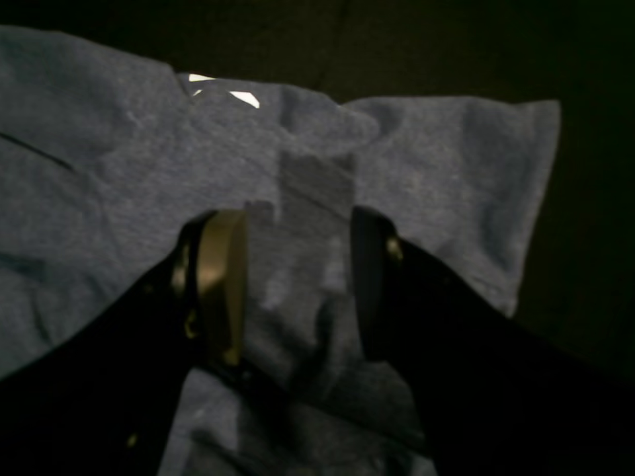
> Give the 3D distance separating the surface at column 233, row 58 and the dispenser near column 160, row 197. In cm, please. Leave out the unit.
no dispenser in this image
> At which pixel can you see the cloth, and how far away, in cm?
column 35, row 164, 14.6 cm
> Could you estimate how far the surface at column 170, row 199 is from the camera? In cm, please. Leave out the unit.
15.3
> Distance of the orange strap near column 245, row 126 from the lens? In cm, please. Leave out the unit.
orange strap not found
